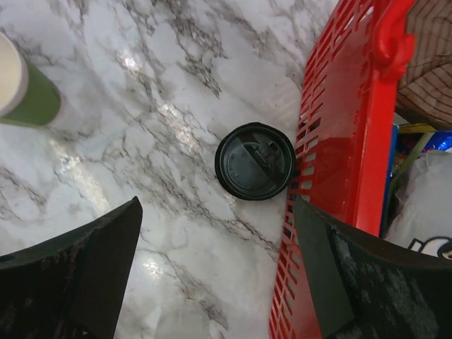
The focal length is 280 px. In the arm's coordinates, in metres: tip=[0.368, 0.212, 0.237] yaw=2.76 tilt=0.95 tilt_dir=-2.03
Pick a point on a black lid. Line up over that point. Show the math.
Black lid: at (255, 158)
Where the gripper would land: (204, 199)
Gap right in the image: about 0.061 m
Gap up in the image: about 0.049 m
Image right, in the arm's axes = (cos(yaw), sin(yaw)) = (cos(2.76), sin(2.76)) = (-0.928, 0.372)
Image up, in the arm's axes = (-sin(yaw), cos(yaw)) = (-0.372, -0.928)
Move = gap right * image right + gap up * image up = 0.061 * (-0.928, 0.372) + 0.049 * (-0.372, -0.928) = (-0.075, -0.023) m
Target = tip + move = (0.368, 0.212) + (-0.075, -0.023) = (0.293, 0.189) m
Length of the move = sqrt((-0.075)^2 + (-0.023)^2) = 0.078 m
Lined up already (within 0.02 m)? 0.078 >= 0.02, so no
